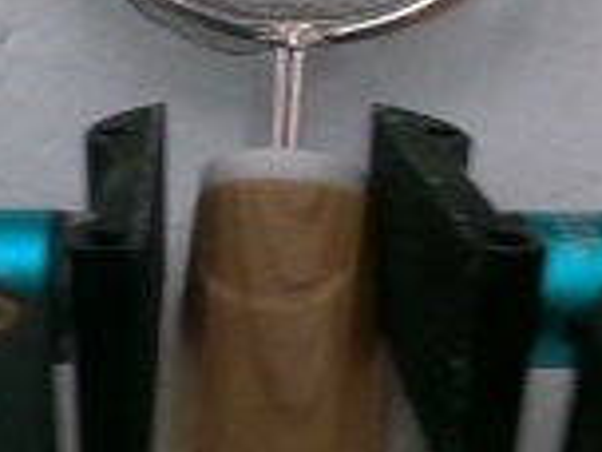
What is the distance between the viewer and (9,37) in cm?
12.4

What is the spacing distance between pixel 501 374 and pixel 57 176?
69 millimetres

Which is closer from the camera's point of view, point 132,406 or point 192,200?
point 132,406

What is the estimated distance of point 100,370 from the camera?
7.4 centimetres

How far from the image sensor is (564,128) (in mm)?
122

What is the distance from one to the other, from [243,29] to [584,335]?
0.175 feet

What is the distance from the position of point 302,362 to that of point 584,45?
0.237 ft

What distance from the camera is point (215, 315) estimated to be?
8.1 centimetres

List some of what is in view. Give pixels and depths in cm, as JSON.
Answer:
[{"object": "wooden handle", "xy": [279, 339], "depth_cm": 8.0}]

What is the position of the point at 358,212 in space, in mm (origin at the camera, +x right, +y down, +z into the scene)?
(5, -2, 88)

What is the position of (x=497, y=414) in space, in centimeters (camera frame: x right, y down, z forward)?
(1.6, 1.5, 7.6)

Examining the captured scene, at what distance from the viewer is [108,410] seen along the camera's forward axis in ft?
0.25

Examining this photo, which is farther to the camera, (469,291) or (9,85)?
(9,85)

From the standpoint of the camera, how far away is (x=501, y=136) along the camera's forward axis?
0.399ft

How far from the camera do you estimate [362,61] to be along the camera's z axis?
112mm

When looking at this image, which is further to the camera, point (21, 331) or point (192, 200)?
point (192, 200)

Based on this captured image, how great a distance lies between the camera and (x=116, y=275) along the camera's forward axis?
0.231 feet
